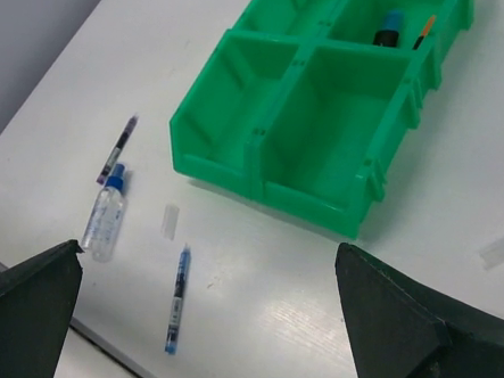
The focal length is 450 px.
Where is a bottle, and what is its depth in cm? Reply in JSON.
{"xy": [104, 224], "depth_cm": 59.3}
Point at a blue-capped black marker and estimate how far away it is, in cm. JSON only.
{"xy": [387, 37], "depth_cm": 51.9}
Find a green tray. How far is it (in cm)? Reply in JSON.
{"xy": [298, 111], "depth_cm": 47.8}
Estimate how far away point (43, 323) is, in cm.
12.0
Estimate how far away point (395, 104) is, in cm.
39.9
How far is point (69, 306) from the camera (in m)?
0.141
